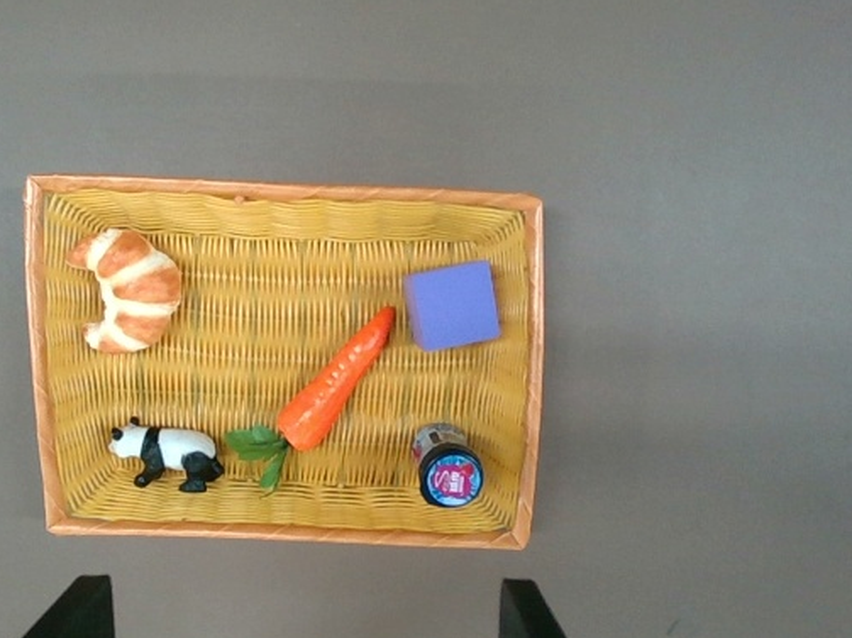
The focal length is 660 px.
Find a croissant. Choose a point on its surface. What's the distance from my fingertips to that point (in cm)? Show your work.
Where the fingertips would meet: pixel (306, 617), depth ≈ 16.4 cm
Croissant: pixel (136, 273), depth ≈ 51.3 cm
Ahead = object depth − fingertip depth = 51.3 − 16.4 = 34.9 cm
Right of the fingertips ≈ -15.5 cm
Down from the fingertips ≈ -13.8 cm
Total distance = √(ahead² + right² + down²) = √(34.9² + (-15.5)² + (-13.8)²) = 40.6 cm
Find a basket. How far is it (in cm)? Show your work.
Position in the image: (287, 264)
Edge pixels: (32, 353), (540, 370)
Size in pixels = √((540 − 32)² + (370 − 353)²) = 508 px
Real size ≈ 39.6 cm
Depth = focal length × real size / size in pixels = 660 × 39.6 / 508 = 51.4 cm
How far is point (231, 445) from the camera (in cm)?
57.0
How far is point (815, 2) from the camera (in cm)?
53.7
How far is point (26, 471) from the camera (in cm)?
58.4
